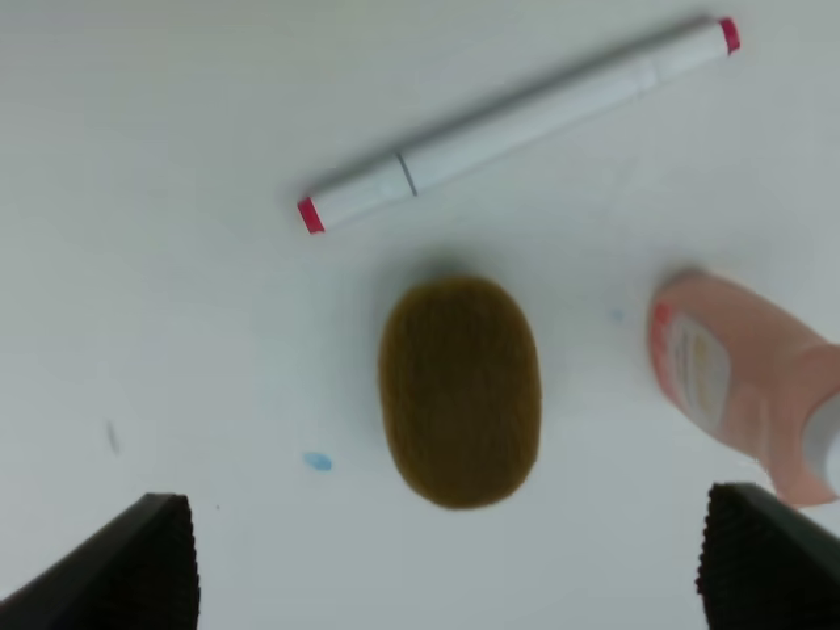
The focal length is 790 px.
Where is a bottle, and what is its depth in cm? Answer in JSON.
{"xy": [742, 394], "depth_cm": 23.0}
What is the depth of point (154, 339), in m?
0.271
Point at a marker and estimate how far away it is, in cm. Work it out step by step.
Pixel: (512, 121)
Edge pixels: (303, 219), (736, 28)
Apparent size = √((736 − 303)² + (219 − 28)²) = 473 px
Real size ≈ 15.1 cm
Depth = focal length × real size / apparent size = 790 × 15.1 / 473 = 25.2 cm
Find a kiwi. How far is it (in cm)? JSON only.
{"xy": [460, 390], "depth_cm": 24.8}
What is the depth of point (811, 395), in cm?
20.2
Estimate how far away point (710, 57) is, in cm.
25.9
